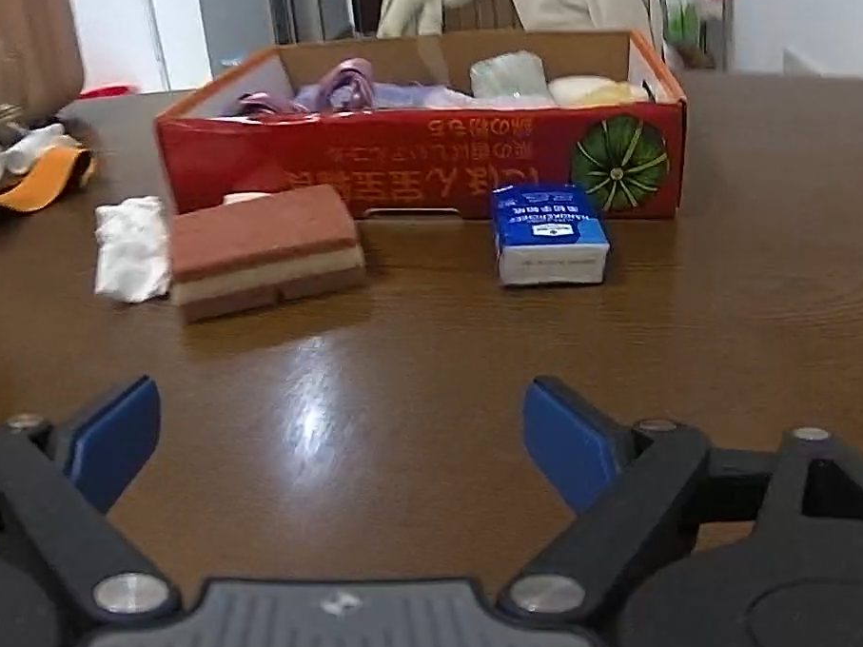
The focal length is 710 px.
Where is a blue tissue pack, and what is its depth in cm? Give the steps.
Location: (549, 235)
Endpoints: (495, 235), (605, 235)
Apparent size = 605 - 495 = 110 px
Actual size ~ 5.5 cm
Distance from the camera = focal length * actual size / apparent size = 710 * 5.5 / 110 = 35.5 cm
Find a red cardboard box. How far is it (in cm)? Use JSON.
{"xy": [401, 157], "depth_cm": 40.9}
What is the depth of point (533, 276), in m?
0.334
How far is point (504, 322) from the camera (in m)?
0.317
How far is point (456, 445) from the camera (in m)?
0.248
